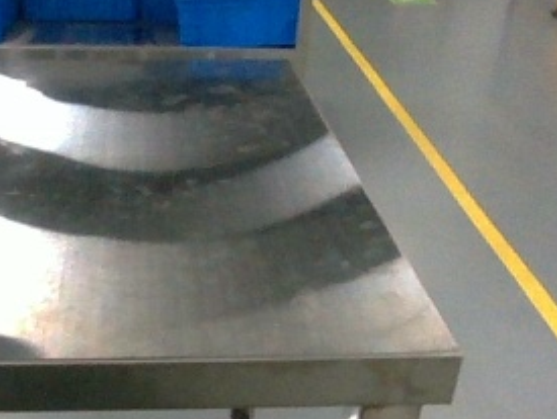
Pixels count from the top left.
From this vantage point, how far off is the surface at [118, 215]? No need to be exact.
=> Approx. 64 cm
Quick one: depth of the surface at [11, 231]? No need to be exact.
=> Approx. 60 cm
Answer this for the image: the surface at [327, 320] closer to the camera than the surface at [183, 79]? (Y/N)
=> Y
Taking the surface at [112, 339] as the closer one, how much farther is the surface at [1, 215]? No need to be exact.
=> Approx. 14 cm
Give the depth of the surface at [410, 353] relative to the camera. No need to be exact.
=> Approx. 49 cm
